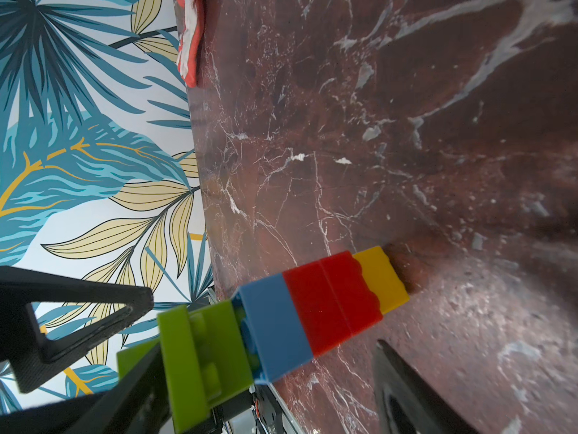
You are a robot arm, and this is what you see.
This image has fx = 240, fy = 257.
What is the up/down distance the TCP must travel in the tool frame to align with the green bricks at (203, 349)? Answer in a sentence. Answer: In the tool frame, the up-or-down offset from the tool line to the green bricks at (203, 349) is 1.1 cm up.
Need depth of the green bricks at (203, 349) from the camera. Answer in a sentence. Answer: The depth at the green bricks at (203, 349) is 8.5 cm.
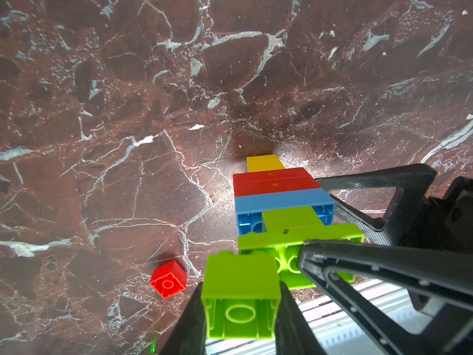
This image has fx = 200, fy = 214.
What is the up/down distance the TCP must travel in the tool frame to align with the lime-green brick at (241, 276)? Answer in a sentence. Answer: In the tool frame, the up-or-down offset from the tool line to the lime-green brick at (241, 276) is 1.5 cm up.
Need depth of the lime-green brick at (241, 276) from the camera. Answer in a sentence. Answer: The depth at the lime-green brick at (241, 276) is 8.4 cm.
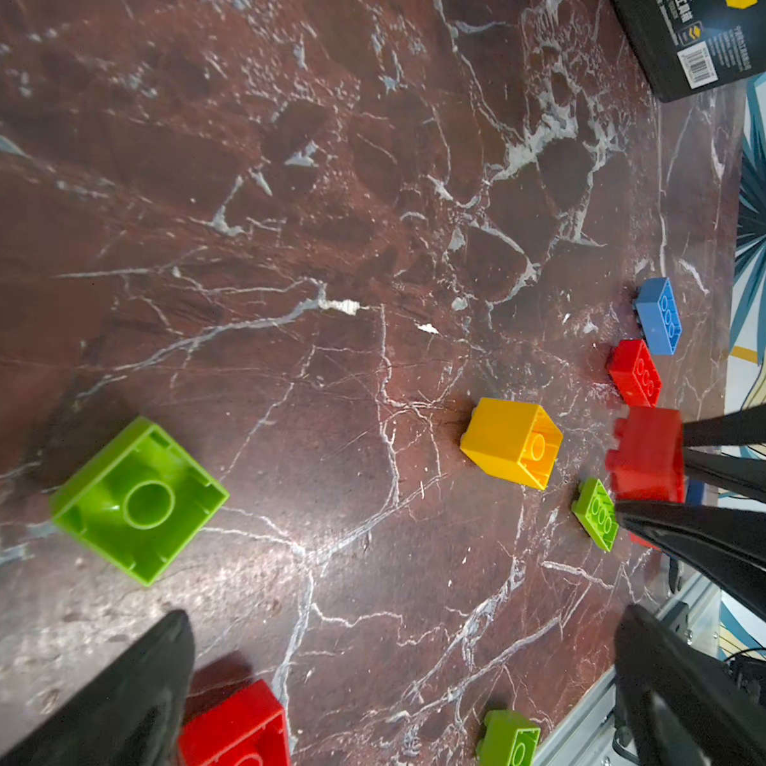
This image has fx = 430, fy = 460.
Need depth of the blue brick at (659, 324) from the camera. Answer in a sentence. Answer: The depth at the blue brick at (659, 324) is 39.3 cm.
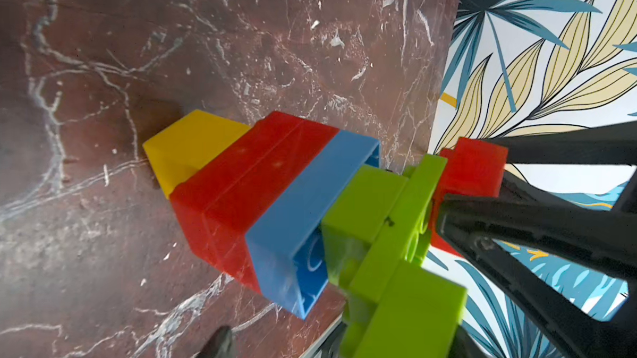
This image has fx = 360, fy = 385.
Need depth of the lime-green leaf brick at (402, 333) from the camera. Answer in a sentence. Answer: The depth at the lime-green leaf brick at (402, 333) is 8.8 cm.
